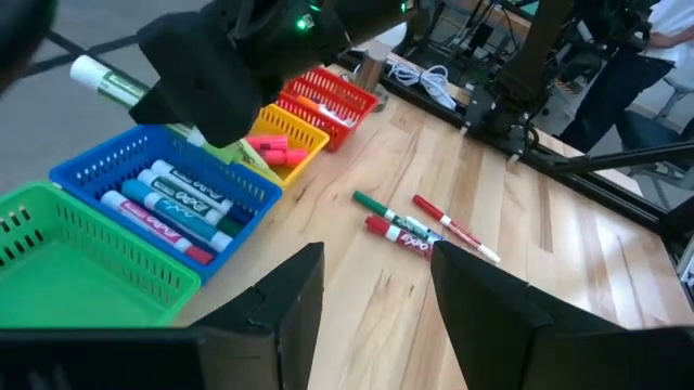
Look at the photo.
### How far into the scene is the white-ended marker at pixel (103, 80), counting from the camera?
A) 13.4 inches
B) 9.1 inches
B) 9.1 inches

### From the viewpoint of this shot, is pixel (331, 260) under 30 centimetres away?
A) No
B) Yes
A) No

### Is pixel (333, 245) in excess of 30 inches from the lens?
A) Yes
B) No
B) No

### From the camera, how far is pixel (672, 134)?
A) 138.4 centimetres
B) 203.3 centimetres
B) 203.3 centimetres

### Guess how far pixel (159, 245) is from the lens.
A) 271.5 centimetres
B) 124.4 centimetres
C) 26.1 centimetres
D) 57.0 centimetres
C) 26.1 centimetres

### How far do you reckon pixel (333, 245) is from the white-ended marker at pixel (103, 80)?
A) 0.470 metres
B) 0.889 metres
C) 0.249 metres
C) 0.249 metres

